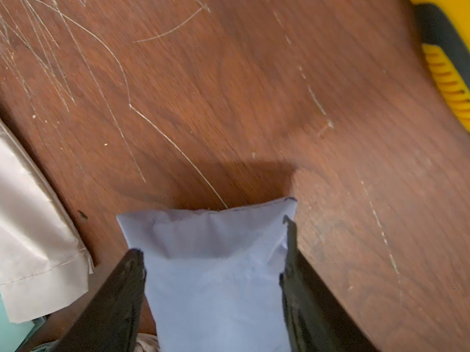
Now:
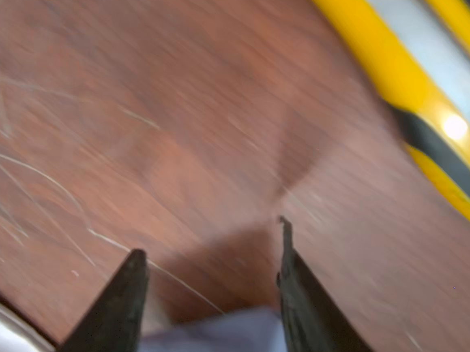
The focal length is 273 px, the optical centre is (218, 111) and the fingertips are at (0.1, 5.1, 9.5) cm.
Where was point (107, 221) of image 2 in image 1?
[146, 97]
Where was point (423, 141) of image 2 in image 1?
[439, 38]
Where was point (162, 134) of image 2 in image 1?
[214, 21]
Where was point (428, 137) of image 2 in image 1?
[445, 32]
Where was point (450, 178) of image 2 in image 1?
[456, 69]
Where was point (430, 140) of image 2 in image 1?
[446, 36]
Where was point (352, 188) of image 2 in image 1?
[366, 95]
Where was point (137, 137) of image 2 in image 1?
[192, 20]
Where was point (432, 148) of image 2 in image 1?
[446, 40]
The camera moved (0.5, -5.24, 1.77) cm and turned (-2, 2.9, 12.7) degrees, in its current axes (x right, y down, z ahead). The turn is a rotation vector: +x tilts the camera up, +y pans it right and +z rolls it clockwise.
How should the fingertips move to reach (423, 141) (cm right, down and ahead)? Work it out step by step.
In image 1: (439, 38)
Lens distortion: small
Corrected for the turn = (439, 38) rotated by (2, -2.9, -12.7) degrees = (398, -14)
Shift in y = -14 − 141 = -155 px
Pixels from centre = -14 − 111 = -125 px
Depth = (focal length × move down − pixels from centre × move ahead) / shift = (273 × (-5.24) − (-125) × 1.77) / (-155) = (-1430.52 − (-221.25)) / (-155) = -1209.27 / (-155) = 7.8 cm
Right of the camera = (x − centre x) × depth / focal length = (423 − 218) × 7.8 / 273 = 5.9 cm
Down from the camera = (y − centre y) × depth / focal length = (141 − 111) × 7.8 / 273 = 0.9 cm
Offset = (right, down, depth) − fingertips = (5.9, 0.9, 7.8) − (0.1, 5.1, 9.5) = (5.8, -4.2, -1.7) cm
Between the fingers? no
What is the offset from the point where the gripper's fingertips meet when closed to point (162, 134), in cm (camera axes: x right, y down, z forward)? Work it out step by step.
In image 1: (214, 21)
Lens distortion: small
Corrected for the turn = (214, 21) rotated by (2, -2.9, -12.7) degrees = (179, 15)
Shift in y = 15 − 134 = -119 px
Pixels from centre = 15 − 111 = -96 px
Depth = (focal length × move down − pixels from centre × move ahead) / shift = (273 × (-5.24) − (-96) × 1.77) / (-119) = (-1430.52 − (-169.92)) / (-119) = -1260.6 / (-119) = 10.6 cm
Right of the camera = (x − centre x) × depth / focal length = (162 − 218) × 10.6 / 273 = -2.2 cm
Down from the camera = (y − centre y) × depth / focal length = (134 − 111) × 10.6 / 273 = 0.9 cm
Offset = (right, down, depth) − fingertips = (-2.2, 0.9, 10.6) − (0.1, 5.1, 9.5) = (-2.3, -4.2, 1.1) cm
Between the fingers? no
